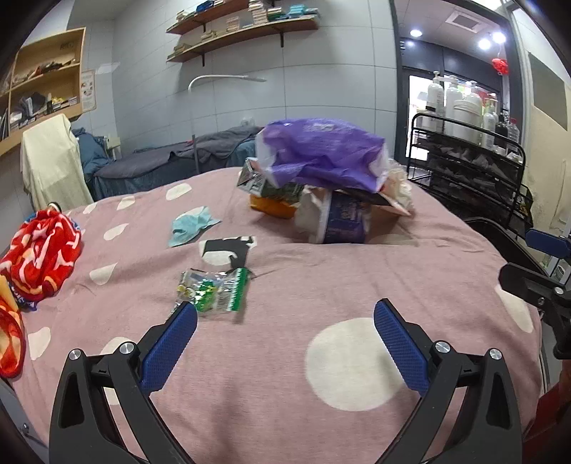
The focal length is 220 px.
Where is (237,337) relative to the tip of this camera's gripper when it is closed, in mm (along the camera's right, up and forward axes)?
(-38, -41, 23)

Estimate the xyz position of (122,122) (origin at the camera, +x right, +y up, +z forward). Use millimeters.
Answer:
(-2040, 1447, 1855)

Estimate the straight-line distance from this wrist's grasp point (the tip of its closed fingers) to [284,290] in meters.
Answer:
0.064

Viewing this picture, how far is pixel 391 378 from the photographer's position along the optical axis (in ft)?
0.351

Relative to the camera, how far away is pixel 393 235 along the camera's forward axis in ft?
0.931

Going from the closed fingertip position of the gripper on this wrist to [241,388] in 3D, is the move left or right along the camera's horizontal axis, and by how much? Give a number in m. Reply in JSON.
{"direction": "left", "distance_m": 0.030}

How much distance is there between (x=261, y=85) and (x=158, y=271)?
1.521 meters

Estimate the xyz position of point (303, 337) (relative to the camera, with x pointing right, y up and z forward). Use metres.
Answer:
(0.012, -0.072, 0.149)

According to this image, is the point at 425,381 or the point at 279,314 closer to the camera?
the point at 425,381

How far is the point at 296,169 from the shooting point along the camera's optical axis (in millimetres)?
231

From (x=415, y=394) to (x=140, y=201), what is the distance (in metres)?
0.665

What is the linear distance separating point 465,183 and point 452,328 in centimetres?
73.8

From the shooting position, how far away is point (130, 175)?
1.138 meters

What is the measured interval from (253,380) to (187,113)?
2.053m

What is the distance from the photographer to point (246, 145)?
990mm

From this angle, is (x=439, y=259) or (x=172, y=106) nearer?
(x=439, y=259)

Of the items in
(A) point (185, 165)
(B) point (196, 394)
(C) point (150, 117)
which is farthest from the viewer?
(C) point (150, 117)

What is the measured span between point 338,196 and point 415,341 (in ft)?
0.691

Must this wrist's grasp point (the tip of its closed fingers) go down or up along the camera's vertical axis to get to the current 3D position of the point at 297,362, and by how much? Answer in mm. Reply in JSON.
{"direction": "down", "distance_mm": 49}

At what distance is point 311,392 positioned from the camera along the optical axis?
113mm

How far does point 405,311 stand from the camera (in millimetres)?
146

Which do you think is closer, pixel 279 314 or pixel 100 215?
pixel 279 314

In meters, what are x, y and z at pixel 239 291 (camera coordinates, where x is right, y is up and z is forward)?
(-0.043, -0.047, 0.191)

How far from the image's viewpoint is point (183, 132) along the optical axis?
1.675m

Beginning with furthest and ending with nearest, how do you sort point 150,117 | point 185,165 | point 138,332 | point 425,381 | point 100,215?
1. point 150,117
2. point 185,165
3. point 100,215
4. point 138,332
5. point 425,381

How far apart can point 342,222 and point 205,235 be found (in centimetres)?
18.9

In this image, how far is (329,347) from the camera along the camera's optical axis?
0.138 metres
